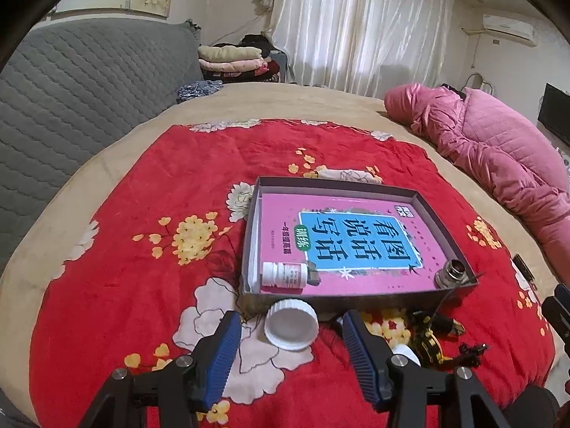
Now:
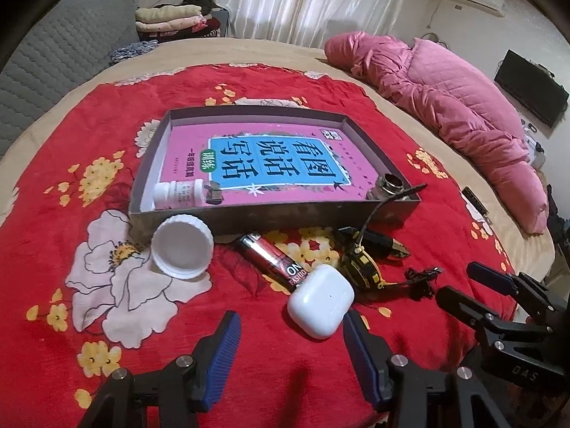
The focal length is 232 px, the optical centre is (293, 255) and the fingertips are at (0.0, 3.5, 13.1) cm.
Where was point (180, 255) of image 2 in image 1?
[286, 330]
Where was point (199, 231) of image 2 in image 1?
[308, 315]
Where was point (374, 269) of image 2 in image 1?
[438, 349]
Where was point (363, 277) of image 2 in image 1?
[428, 354]
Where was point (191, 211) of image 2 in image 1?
[302, 297]
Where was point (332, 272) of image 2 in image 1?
[406, 350]
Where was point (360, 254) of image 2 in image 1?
[429, 337]
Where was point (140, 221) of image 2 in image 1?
[251, 298]
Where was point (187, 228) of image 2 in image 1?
[300, 313]
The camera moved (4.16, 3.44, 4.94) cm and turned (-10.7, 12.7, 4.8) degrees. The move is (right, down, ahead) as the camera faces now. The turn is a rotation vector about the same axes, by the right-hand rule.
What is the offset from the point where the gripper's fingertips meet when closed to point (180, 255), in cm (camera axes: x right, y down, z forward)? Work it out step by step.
In image 1: (286, 330)
Lens distortion: too large to triangulate
Depth by eye ≈ 16.7 cm
Right of the camera ≈ -8.9 cm
Down from the camera ≈ 0.0 cm
Offset = (right, down, depth) - fingertips = (-8.9, 0.0, 16.7) - (0.0, 3.5, 13.1) = (-8.9, -3.5, 3.6) cm
Between the fingers? no
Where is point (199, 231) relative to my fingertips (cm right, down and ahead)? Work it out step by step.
In image 1: (308, 315)
Lens distortion: too large to triangulate
Depth by eye ≈ 15.9 cm
Right of the camera ≈ -6.9 cm
Down from the camera ≈ -1.8 cm
Offset = (right, down, depth) - fingertips = (-6.9, -1.8, 15.9) - (0.0, 3.5, 13.1) = (-6.9, -5.3, 2.8) cm
Between the fingers? no
